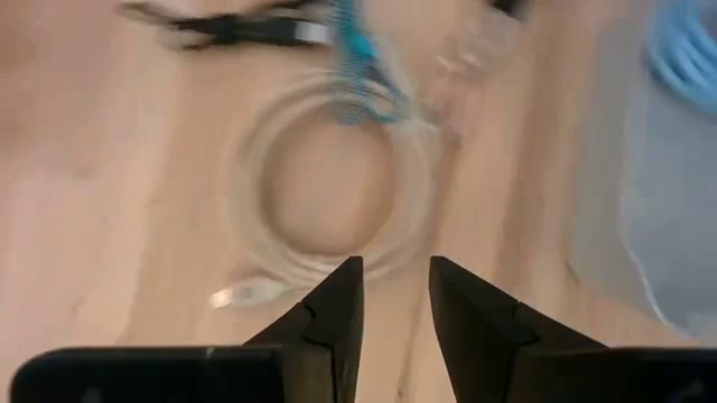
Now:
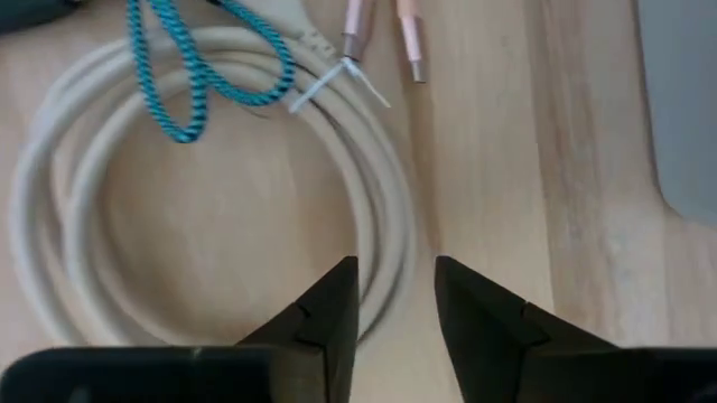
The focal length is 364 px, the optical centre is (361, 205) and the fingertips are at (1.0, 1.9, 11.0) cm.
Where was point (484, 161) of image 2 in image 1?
[477, 205]
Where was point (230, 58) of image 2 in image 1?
[373, 99]
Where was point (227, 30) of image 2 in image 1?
[376, 84]
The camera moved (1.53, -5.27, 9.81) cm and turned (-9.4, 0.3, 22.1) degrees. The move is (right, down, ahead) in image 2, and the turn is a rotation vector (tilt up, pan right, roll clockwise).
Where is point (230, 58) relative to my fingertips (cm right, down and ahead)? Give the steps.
Same point in image 1: (373, 99)
Lens distortion: small
Corrected for the turn = (373, 99) rotated by (9.4, -0.3, -22.1) degrees = (317, 36)
Shift in x = 317 − 230 = 87 px
Pixels from centre = 317 − 361 = -44 px
Depth = (focal length × move right − pixels from centre × move ahead) ÷ shift = (364 × 1.53 − (-44) × 9.81) ÷ 87 = (556.92 − (-431.64)) ÷ 87 = 988.56 ÷ 87 = 11.4 cm
Right of the camera = (x − centre x) × depth ÷ focal length = (230 − 361) × 11.4 ÷ 364 = -4.1 cm
Down from the camera = (y − centre y) × depth ÷ focal length = (58 − 205) × 11.4 ÷ 364 = -4.6 cm
From the fingertips = (right, down, depth) − fingertips = (-4.1, -4.6, 11.4) − (1.0, 1.9, 11.0) = (-5.1, -6.5, 0.4) cm
Between the fingers? no
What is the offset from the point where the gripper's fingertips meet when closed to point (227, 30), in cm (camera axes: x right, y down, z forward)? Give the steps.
Same point in image 1: (376, 84)
Lens distortion: small
Corrected for the turn = (376, 84) rotated by (9.4, -0.3, -22.1) degrees = (313, 19)
Shift in x = 313 − 227 = 86 px
Pixels from centre = 313 − 361 = -48 px
Depth = (focal length × move right − pixels from centre × move ahead) ÷ shift = (364 × 1.53 − (-48) × 9.81) ÷ 86 = (556.92 − (-470.88)) ÷ 86 = 1027.8 ÷ 86 = 12.0 cm
Right of the camera = (x − centre x) × depth ÷ focal length = (227 − 361) × 12.0 ÷ 364 = -4.4 cm
Down from the camera = (y − centre y) × depth ÷ focal length = (30 − 205) × 12.0 ÷ 364 = -5.8 cm
From the fingertips = (right, down, depth) − fingertips = (-4.4, -5.8, 12.0) − (1.0, 1.9, 11.0) = (-5.4, -7.7, 1.0) cm
Between the fingers? no
